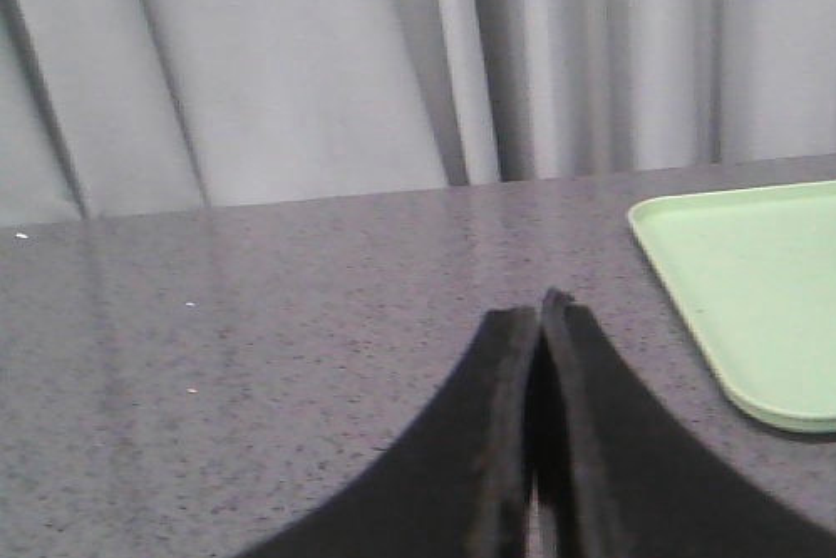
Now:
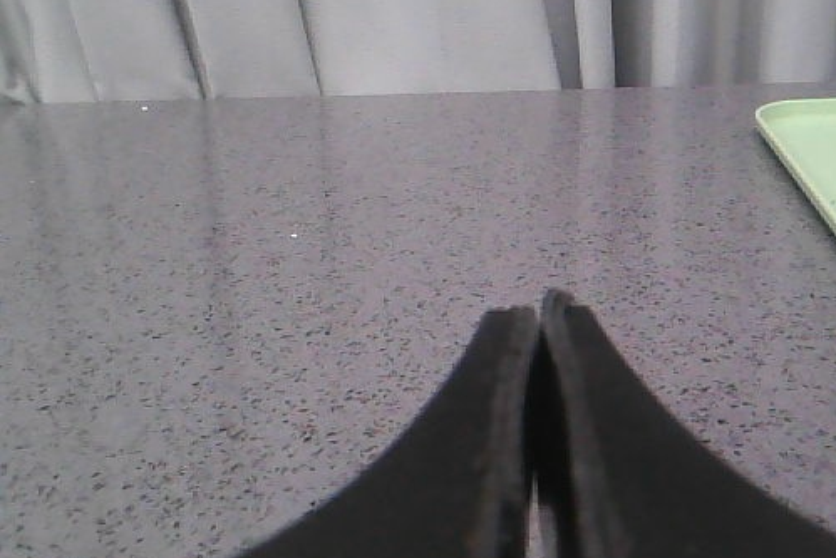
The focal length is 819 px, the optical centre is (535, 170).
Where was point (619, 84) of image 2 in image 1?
[504, 179]
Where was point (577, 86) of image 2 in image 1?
[464, 183]
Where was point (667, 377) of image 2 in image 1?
hidden
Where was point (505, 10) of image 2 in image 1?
[389, 116]
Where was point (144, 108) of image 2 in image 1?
[20, 234]
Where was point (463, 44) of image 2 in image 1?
[349, 149]
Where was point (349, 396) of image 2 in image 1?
out of view
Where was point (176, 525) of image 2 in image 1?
out of view
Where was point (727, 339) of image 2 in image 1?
hidden
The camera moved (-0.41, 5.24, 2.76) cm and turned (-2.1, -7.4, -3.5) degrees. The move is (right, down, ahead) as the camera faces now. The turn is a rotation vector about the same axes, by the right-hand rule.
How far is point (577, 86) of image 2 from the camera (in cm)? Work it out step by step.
Match in image 1: (464, 183)
Lens distortion: small
Without the rotation = (464, 183) rotated by (2.1, 7.4, 3.5) degrees = (570, 152)
Shift in y = 152 - 86 = 66 px
Pixels from centre = 152 - 170 = -18 px
Depth = (focal length * move down - pixels from centre * move ahead) / shift = (819 * 5.24 - (-18) * 2.76) / 66 = (4291.56 - (-49.68)) / 66 = 4341.24 / 66 = 65.8 cm
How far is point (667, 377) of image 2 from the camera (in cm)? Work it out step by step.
Match in image 1: hidden, so can't triangulate
Depth ~ 27.9 cm
